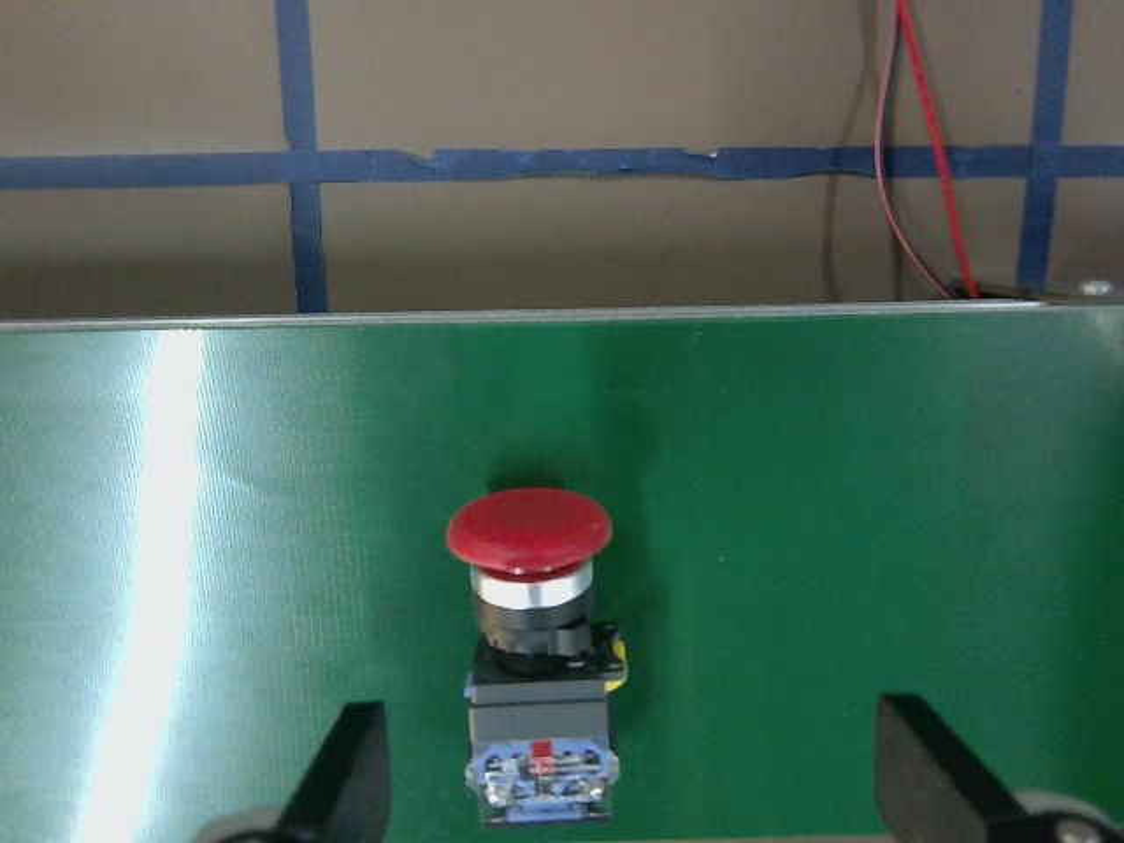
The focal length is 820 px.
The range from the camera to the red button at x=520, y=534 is 18.6 centimeters.
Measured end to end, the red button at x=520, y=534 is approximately 3.8 centimeters.
